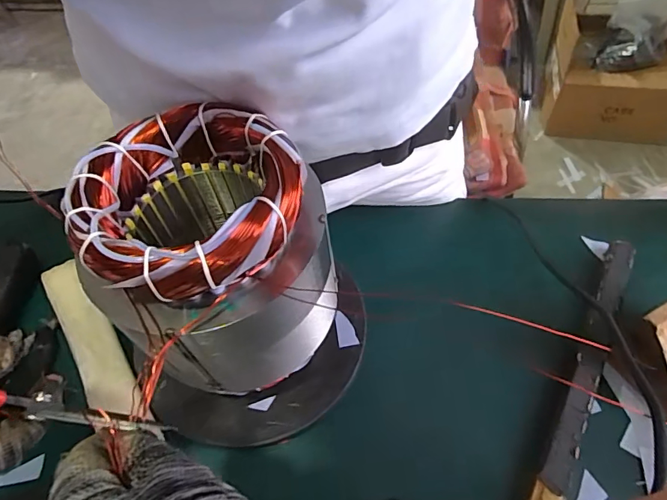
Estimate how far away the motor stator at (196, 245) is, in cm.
31.0
